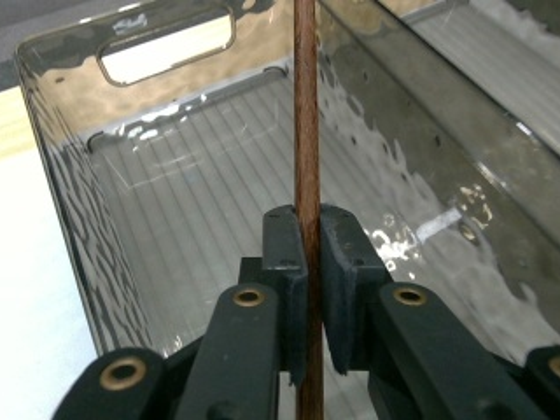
Please report the distance between the lens and the spot at (x=63, y=223). Reply in plain English.
Roughly 13.5 centimeters from the viewpoint.

4 centimeters: is the spot at (x=291, y=293) farther than that from the camera? Return a boolean.
true

Say the depth of the spot at (x=13, y=217). Reply in plain English.
I'd say 22.7 centimeters.

Could you work out the distance between the spot at (x=2, y=287) and the spot at (x=291, y=293)? Reply in plain English.
It comes to 20.3 centimeters.

